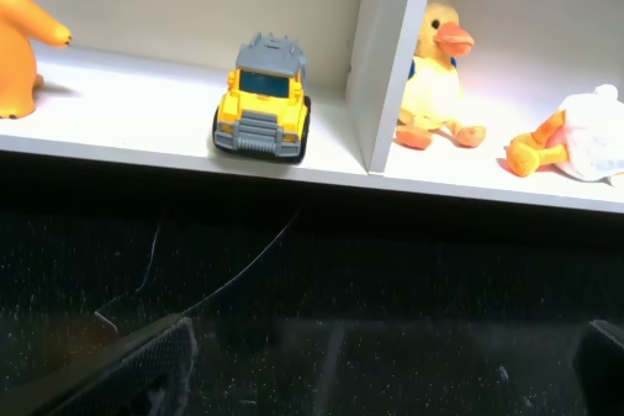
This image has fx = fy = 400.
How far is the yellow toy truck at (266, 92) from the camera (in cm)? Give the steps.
Actual size ≈ 8.2 cm
Endpoints: (256, 156), (275, 39)
Apparent size = sqrt((275 - 256)^2 + (156 - 39)^2) = 119 px
Depth = focal length * actual size / apparent size = 400 * 8.2 / 119 = 27.6 cm
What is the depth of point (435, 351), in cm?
29.2
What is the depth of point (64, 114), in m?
0.283
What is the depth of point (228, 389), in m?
0.237
